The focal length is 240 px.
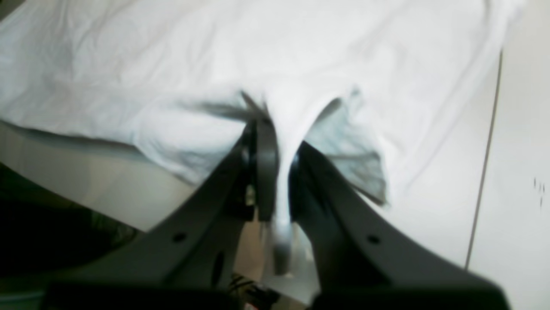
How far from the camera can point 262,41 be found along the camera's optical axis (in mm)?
231

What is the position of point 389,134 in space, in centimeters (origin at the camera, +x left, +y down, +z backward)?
(-8.6, -1.6, -17.7)

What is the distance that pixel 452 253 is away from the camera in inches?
6.44

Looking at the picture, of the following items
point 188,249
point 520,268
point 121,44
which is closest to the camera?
point 188,249

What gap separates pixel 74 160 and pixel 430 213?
39.1cm

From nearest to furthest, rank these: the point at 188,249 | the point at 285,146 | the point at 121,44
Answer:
the point at 188,249
the point at 285,146
the point at 121,44

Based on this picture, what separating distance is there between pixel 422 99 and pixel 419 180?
60 mm

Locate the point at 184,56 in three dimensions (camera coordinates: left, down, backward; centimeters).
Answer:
(9.9, -10.8, -25.7)

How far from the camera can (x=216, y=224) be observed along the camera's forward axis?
0.066 metres

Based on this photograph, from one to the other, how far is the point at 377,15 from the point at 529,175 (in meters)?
0.162

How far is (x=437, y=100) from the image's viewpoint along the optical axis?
6.86 inches

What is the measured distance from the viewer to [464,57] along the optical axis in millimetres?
173

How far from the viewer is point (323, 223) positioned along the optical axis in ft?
0.244

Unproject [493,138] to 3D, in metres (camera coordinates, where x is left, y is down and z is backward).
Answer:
(-0.153, -0.012, -0.163)

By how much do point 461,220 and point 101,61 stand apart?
1.326 feet

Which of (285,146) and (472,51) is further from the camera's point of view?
(472,51)

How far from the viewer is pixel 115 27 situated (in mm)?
298

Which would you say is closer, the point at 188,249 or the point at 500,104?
the point at 188,249

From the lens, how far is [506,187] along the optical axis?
0.158m

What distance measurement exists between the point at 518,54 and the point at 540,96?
0.034 m

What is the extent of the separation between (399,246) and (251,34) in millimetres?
237

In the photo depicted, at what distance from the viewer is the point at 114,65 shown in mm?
282

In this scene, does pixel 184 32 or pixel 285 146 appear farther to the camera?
pixel 184 32
